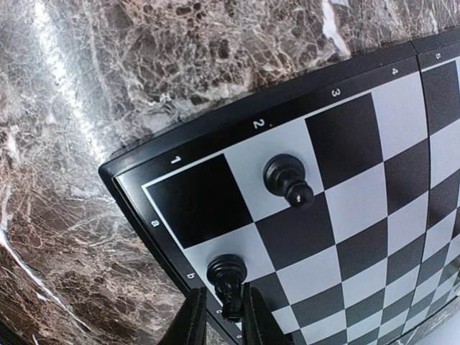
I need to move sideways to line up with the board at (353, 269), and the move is 71 mm to the right.
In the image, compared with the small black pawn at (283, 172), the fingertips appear lower.
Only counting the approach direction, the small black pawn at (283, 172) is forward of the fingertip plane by 12 mm.
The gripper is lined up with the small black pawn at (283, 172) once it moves 20 mm to the right and 52 mm up.
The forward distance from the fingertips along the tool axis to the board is 19 mm.
